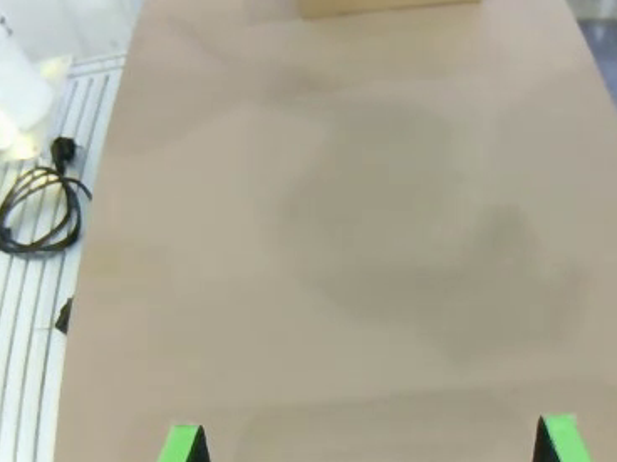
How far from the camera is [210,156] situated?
2.198ft

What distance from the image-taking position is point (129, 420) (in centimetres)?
51.4

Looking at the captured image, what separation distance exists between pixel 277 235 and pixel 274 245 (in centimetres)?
1.2

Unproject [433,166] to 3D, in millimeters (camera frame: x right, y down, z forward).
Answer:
(128, -67, 620)

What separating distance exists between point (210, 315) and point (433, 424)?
0.741 feet

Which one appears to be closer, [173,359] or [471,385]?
[471,385]

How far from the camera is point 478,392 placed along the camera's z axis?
48.4 centimetres

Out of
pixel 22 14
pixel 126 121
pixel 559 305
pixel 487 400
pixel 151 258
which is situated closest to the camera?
pixel 487 400

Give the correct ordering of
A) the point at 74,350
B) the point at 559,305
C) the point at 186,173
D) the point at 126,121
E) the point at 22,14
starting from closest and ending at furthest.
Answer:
the point at 559,305 → the point at 74,350 → the point at 186,173 → the point at 126,121 → the point at 22,14

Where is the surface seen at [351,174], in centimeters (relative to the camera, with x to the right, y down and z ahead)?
(4.3, -5.8, 62.7)

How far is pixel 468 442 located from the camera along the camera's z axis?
46.2cm

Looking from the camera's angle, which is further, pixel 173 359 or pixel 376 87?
pixel 376 87

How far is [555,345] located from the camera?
495mm

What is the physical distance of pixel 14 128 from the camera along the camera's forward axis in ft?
2.972

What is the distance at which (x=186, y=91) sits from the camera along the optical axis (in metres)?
0.735

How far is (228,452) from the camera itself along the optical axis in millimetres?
487

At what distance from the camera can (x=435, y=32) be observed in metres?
0.737

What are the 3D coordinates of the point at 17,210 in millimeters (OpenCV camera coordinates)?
(-439, -36, 852)

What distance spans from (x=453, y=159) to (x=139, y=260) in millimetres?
338

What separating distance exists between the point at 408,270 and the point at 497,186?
132 millimetres

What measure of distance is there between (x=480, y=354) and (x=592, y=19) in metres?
2.021

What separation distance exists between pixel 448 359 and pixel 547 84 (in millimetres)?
362

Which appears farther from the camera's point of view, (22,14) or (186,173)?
(22,14)
